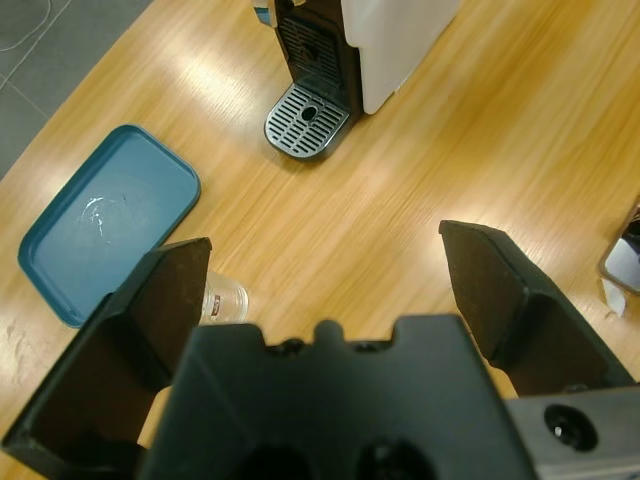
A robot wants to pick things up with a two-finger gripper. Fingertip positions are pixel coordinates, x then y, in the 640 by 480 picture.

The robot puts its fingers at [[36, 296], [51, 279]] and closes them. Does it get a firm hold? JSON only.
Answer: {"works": true}

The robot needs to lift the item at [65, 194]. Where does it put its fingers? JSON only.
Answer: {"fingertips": [[149, 152], [166, 134]]}

